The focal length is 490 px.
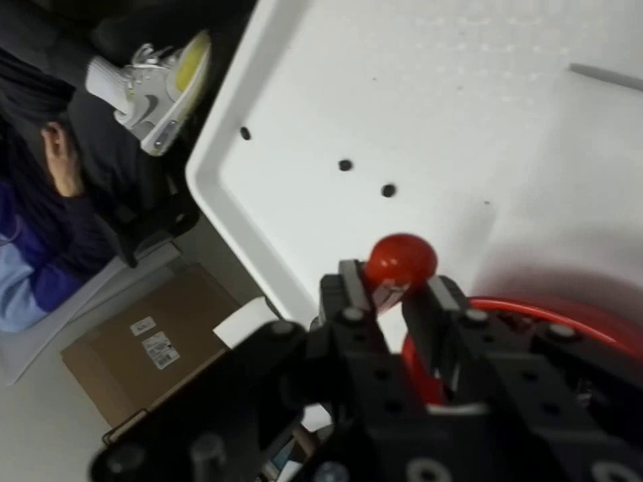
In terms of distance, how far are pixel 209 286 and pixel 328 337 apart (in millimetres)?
1992

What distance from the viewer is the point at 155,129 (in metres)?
0.876

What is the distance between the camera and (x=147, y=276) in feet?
6.706

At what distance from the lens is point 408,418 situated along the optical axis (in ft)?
0.283

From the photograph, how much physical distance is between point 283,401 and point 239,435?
24 millimetres

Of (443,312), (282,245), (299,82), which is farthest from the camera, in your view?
(282,245)

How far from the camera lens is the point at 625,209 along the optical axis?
225 mm

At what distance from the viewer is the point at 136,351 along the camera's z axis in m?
1.828

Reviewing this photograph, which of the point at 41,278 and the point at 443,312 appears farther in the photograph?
the point at 41,278

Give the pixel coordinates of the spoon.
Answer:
[401, 262]

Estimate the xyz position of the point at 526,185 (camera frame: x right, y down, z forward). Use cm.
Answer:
(10.1, -2.7, 25.0)

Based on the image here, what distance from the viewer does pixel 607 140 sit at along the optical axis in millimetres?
216

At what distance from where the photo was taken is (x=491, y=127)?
0.252 m

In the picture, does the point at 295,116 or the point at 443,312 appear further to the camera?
the point at 295,116

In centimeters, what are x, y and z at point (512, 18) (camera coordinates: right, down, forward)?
(8.3, -9.7, 22.1)

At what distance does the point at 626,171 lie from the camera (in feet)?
0.713

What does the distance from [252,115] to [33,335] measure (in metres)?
1.165

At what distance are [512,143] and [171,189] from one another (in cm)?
100.5
